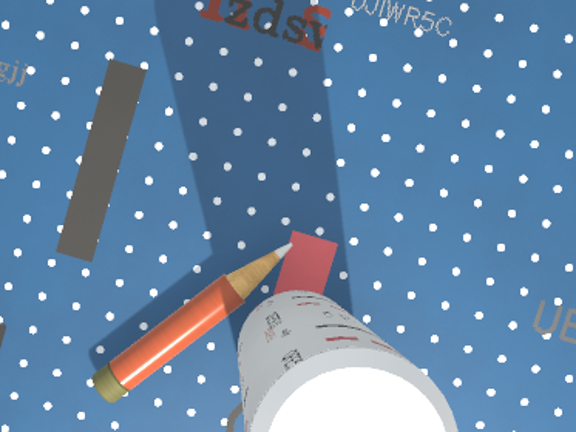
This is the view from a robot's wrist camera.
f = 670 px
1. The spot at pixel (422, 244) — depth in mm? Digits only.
301
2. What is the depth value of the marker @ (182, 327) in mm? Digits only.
276
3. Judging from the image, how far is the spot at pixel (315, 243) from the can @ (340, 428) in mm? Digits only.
140
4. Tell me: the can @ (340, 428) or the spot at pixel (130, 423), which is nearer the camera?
can @ (340, 428)
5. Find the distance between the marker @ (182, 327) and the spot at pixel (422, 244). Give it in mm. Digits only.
111
